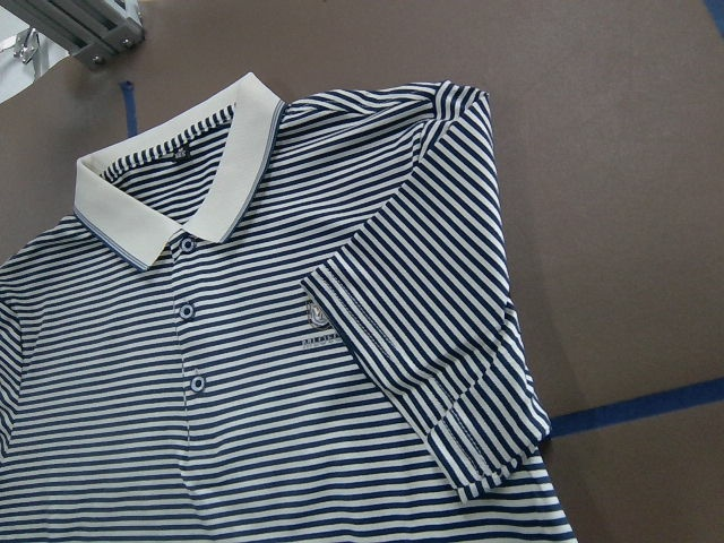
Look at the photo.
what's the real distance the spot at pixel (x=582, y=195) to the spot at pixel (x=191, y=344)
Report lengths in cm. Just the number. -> 26.3
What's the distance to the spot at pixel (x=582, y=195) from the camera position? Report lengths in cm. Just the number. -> 29.0
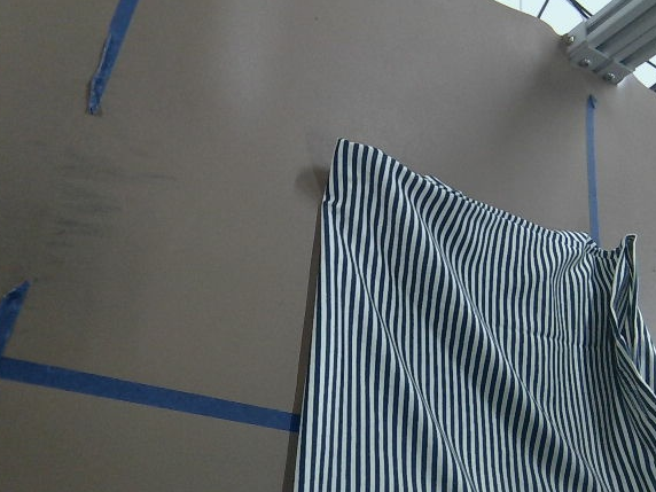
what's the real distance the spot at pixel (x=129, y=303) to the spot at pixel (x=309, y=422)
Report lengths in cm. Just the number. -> 11.8
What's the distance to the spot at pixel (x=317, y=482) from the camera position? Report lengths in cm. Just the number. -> 29.0
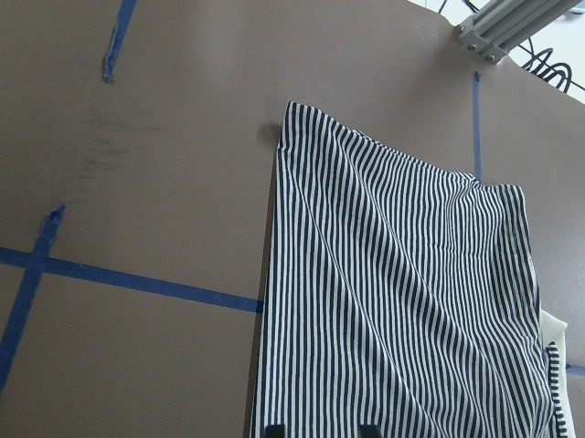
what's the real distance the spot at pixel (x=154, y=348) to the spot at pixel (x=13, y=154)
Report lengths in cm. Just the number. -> 16.1
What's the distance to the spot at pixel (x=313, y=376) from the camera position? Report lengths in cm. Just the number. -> 33.0
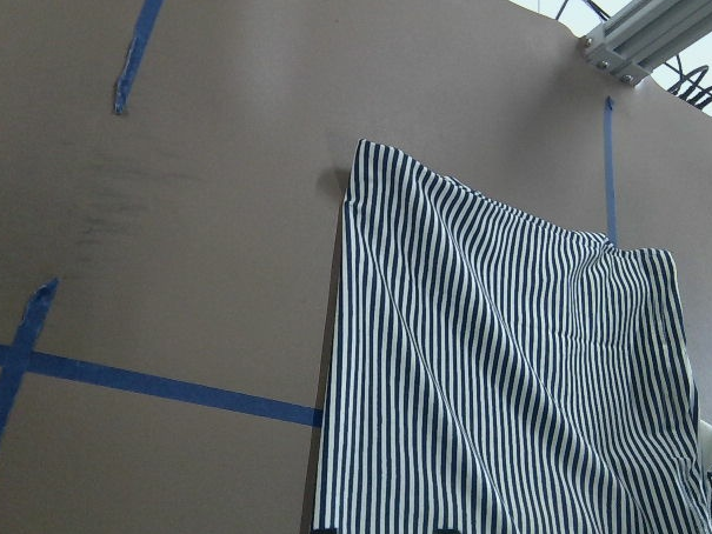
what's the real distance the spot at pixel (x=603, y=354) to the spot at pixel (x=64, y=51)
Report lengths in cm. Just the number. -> 42.4
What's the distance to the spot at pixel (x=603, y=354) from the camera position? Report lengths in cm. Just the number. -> 42.8
